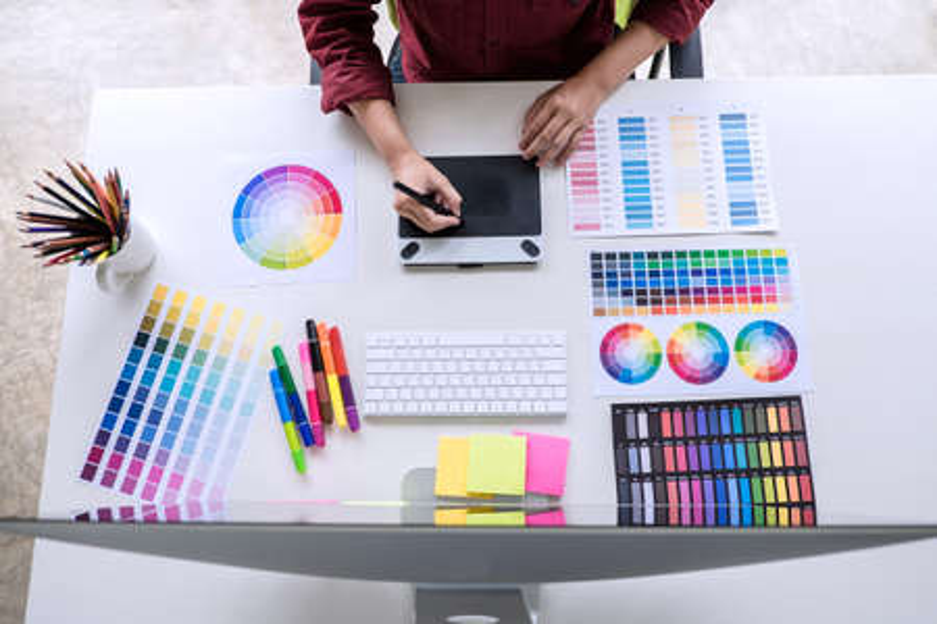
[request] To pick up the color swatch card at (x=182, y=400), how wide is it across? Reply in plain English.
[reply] Approximately 0.19 metres.
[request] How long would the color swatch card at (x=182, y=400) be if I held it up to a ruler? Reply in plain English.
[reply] It's 0.29 metres long.
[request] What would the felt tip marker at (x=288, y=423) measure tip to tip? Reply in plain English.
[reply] I'd guess 0.15 metres.
